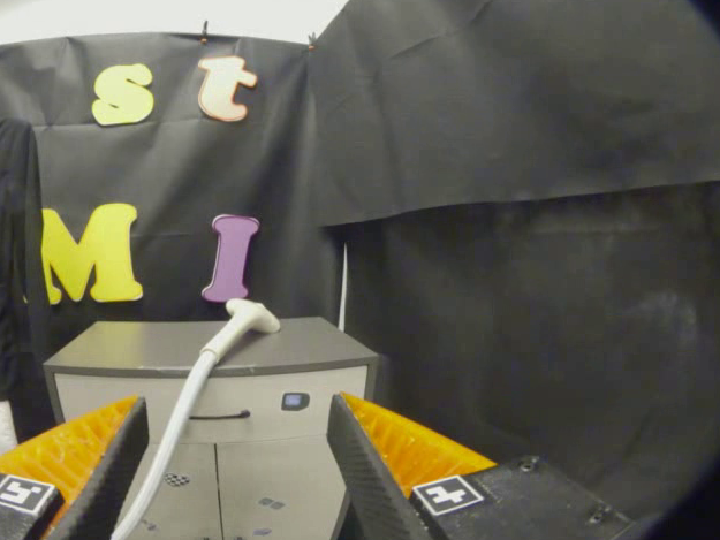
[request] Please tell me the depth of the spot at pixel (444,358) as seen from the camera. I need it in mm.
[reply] Maybe 723 millimeters.
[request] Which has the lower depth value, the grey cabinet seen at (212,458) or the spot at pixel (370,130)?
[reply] The grey cabinet seen at (212,458).
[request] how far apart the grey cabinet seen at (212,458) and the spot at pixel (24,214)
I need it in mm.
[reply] It comes to 583 millimeters.
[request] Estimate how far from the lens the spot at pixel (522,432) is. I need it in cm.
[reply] About 52.6 centimeters.
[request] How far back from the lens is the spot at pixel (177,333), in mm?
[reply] 642 millimeters from the camera.
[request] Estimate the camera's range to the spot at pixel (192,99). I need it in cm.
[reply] It's about 91.2 centimeters away.
